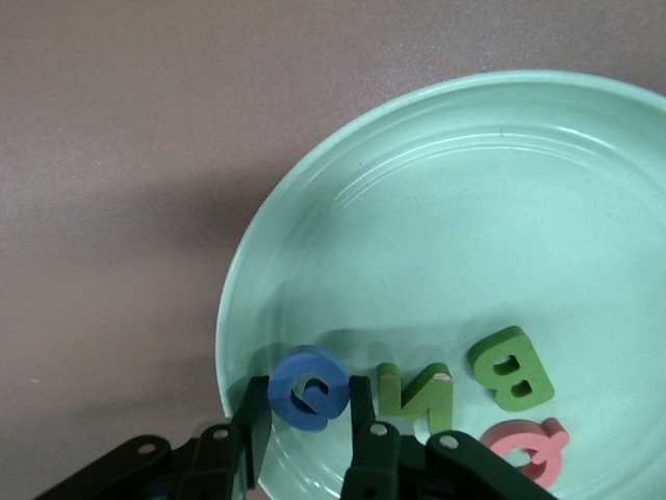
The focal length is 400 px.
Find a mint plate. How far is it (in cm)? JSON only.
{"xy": [437, 207], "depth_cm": 14.8}
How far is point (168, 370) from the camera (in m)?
0.177
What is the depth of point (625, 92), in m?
0.114
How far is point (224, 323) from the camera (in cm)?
14.5
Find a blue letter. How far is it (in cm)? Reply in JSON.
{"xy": [309, 390], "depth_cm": 14.2}
